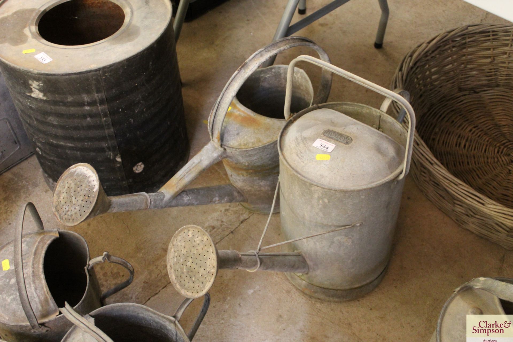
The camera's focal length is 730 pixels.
Is the large galvanised watering can seen at <224, 145> small enough across to fit a 0.3 metres opening?
Yes
Give me the range from the camera to the large galvanised watering can seen at <224, 145>. Measure in m.
Around 1.65 metres.
How long is the large galvanised watering can seen at <224, 145> from one end to the other, in m?
My estimate is 0.69 metres.
wondering how long the arched carrying handle seen at <365, 84> is
Measure in m.
That's around 0.27 metres.
How far does the watering can spout seen at <95, 200> extend at its longest, in m?
I'd guess 0.39 metres.
Give me the depth of the watering can spout seen at <95, 200>. Measure in m.
Around 1.44 metres.
